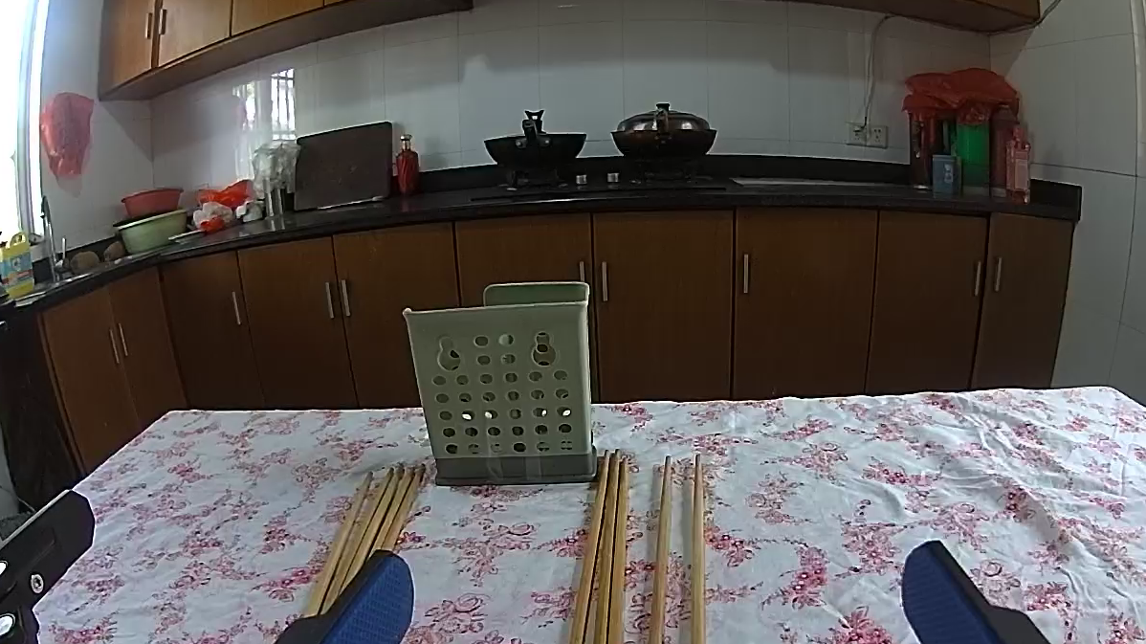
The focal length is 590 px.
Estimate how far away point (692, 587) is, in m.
0.323
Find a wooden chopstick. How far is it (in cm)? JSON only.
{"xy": [662, 536], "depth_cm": 36.3}
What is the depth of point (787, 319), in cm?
158.6
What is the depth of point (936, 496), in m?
0.409
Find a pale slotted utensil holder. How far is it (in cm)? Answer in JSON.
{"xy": [503, 371], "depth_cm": 39.9}
